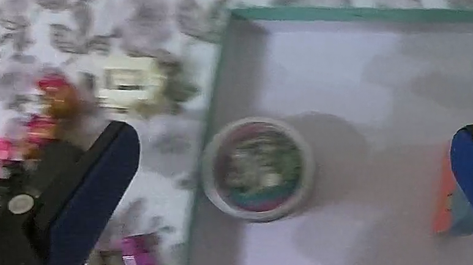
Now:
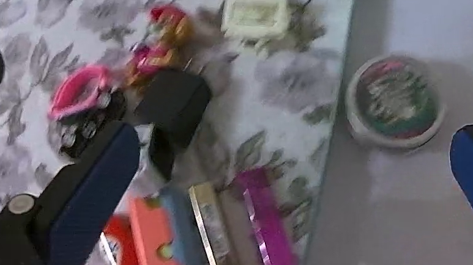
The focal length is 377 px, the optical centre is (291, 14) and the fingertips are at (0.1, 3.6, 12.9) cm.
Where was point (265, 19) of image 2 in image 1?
[138, 83]
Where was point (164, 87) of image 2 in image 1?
[50, 159]
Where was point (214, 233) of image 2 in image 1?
out of view
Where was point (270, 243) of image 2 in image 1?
out of view
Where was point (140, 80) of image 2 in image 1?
[33, 152]
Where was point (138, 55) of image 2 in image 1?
[31, 126]
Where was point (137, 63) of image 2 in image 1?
[30, 134]
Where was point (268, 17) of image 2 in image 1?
[141, 80]
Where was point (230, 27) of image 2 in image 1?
[104, 94]
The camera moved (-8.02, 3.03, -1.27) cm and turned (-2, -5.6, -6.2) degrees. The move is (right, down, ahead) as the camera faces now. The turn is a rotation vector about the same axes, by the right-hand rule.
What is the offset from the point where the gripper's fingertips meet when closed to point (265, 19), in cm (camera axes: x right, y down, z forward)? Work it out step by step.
In image 1: (138, 83)
Lens distortion: too large to triangulate
Depth by eye ≈ 30.4 cm
Right of the camera = (x - centre x) × depth / focal length = (265 - 291) × 30.4 / 377 = -2.1 cm
Down from the camera = (y - centre y) × depth / focal length = (19 - 14) × 30.4 / 377 = 0.4 cm
From the fingertips = (right, down, depth) - fingertips = (-2.1, 0.4, 30.4) - (0.1, 3.6, 12.9) = (-2.2, -3.2, 17.5) cm
Between the fingers? no
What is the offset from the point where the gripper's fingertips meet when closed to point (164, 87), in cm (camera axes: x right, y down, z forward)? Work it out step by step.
In image 1: (50, 159)
Lens distortion: too large to triangulate
Depth by eye ≈ 26.9 cm
Right of the camera ≈ -9.5 cm
Down from the camera ≈ 5.4 cm
From the fingertips = (right, down, depth) - fingertips = (-9.5, 5.4, 26.9) - (0.1, 3.6, 12.9) = (-9.6, 1.8, 14.0) cm
Between the fingers? no
